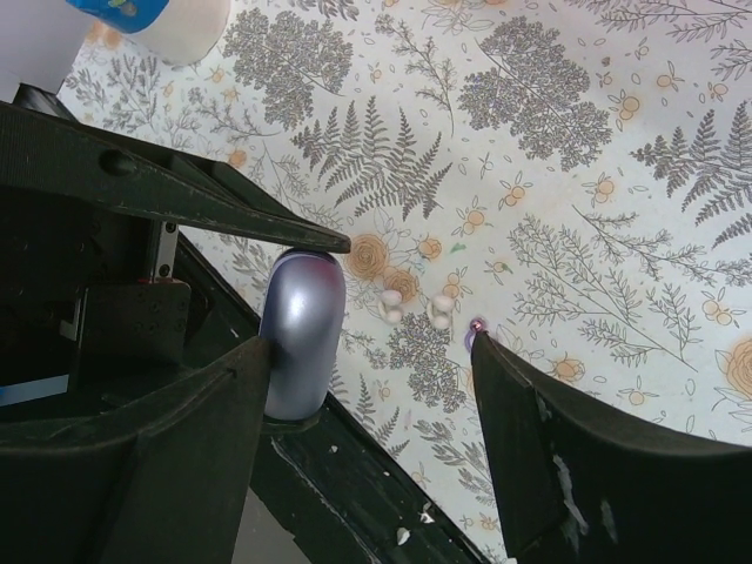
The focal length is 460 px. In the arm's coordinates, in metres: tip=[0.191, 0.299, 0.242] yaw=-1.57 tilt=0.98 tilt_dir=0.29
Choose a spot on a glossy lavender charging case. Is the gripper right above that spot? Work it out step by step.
Glossy lavender charging case: at (303, 306)
Going straight down, the gripper lands at: (492, 326)
Gap right in the image ~ -0.026 m
Gap up in the image ~ 0.013 m
Image right, in the arm's axes = (cos(yaw), sin(yaw)) = (cos(-1.57), sin(-1.57)) = (0.001, -1.000)
Image up, in the arm's axes = (-sin(yaw), cos(yaw)) = (1.000, 0.001)
Move = gap right * image right + gap up * image up = -0.026 * (0.001, -1.000) + 0.013 * (1.000, 0.001) = (0.013, 0.026) m
New position = tip + move = (0.191, 0.299) + (0.013, 0.026) = (0.204, 0.325) m
Distance to move = sqrt(0.013**2 + 0.026**2) = 0.029 m
Lined up (within 0.02 m)? 0.029 >= 0.02, so no
